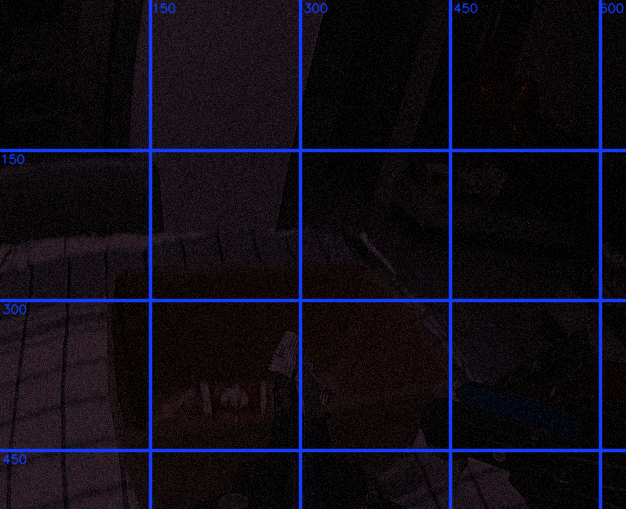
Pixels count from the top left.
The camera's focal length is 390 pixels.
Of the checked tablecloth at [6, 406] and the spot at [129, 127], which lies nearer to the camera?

The checked tablecloth at [6, 406]

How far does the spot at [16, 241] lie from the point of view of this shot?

0.541m

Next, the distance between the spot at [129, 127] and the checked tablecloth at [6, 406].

1.117m

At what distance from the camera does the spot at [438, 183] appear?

2.314m

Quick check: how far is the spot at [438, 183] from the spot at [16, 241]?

2.233m

